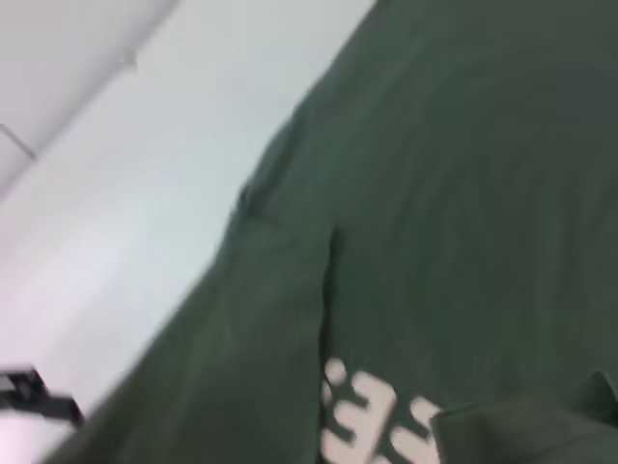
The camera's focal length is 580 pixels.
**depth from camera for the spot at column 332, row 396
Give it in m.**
Approximately 0.367m

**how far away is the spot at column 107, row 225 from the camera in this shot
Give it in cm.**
Approximately 57.1cm

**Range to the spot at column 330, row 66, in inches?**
Approximately 21.8in

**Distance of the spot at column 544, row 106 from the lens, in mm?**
Approximately 426mm

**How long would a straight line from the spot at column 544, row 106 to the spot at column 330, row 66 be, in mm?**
Approximately 208mm

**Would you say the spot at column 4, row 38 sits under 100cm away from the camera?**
Yes

